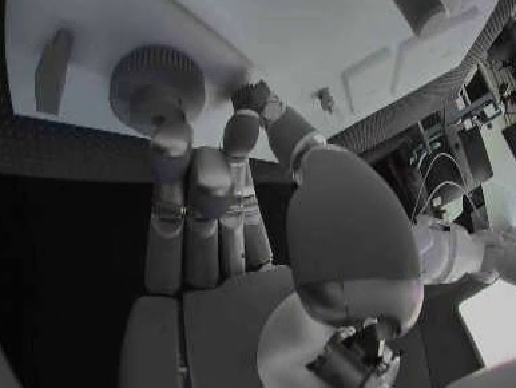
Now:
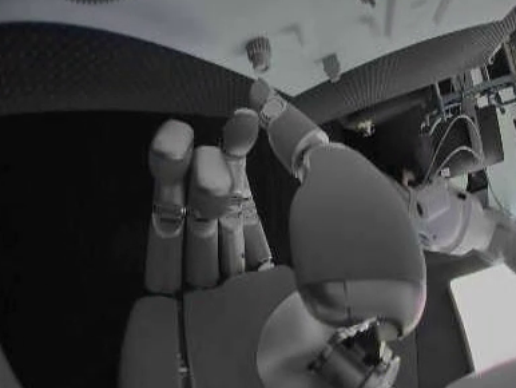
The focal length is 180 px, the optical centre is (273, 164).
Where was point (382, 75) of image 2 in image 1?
[359, 134]
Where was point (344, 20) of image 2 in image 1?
[315, 114]
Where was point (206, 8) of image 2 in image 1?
[218, 126]
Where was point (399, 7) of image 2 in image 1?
[356, 97]
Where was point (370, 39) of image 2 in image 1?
[340, 118]
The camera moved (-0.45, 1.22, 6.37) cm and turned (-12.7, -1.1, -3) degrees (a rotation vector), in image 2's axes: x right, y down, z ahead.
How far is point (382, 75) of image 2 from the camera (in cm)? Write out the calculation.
Match in image 1: (359, 134)
Lens distortion: too large to triangulate
Depth by eye ≈ 31.0 cm
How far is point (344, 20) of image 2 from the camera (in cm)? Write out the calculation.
Match in image 1: (315, 114)
Lens distortion: too large to triangulate
Depth by eye ≈ 13.9 cm
